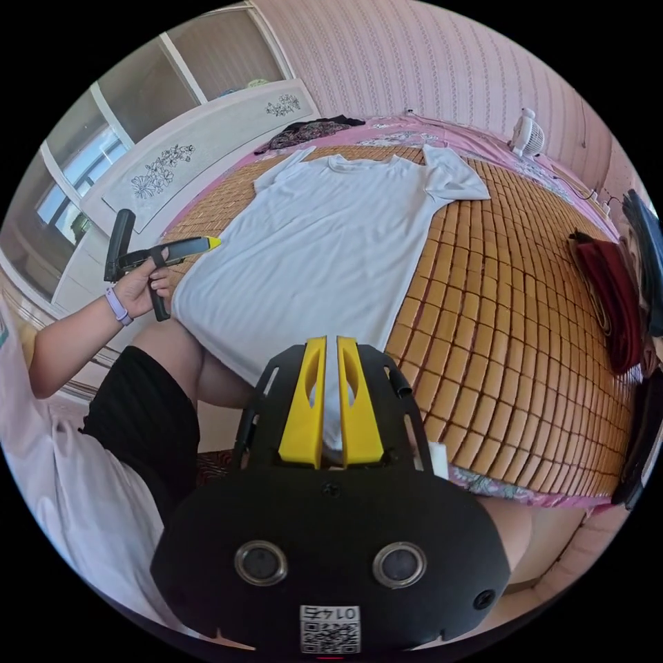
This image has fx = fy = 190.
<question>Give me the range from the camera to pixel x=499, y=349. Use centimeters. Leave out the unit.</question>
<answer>15.7</answer>
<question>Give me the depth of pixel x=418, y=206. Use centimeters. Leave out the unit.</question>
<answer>26.6</answer>
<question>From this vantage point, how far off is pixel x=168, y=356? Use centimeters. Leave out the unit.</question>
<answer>24.1</answer>
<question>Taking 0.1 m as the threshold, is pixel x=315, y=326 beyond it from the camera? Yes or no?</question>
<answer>yes</answer>
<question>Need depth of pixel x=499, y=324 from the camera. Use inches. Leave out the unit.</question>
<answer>6.5</answer>
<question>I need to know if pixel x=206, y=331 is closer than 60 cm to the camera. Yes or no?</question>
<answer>yes</answer>
